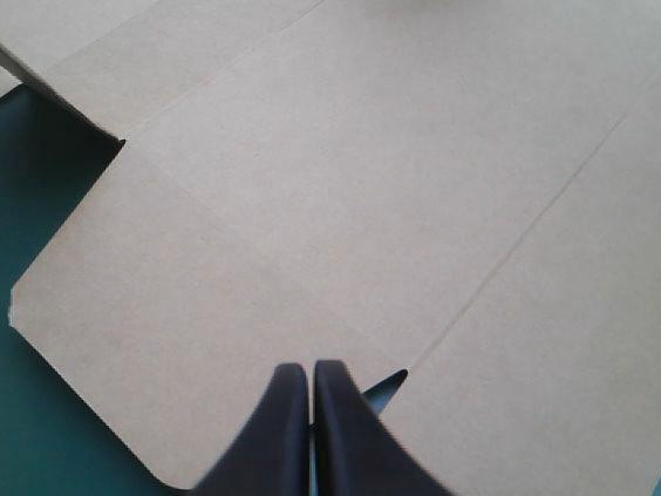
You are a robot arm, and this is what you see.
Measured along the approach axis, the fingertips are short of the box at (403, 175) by 9 inches.
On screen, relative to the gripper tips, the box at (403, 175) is higher.
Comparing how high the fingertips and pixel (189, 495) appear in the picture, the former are higher.
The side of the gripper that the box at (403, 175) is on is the right.
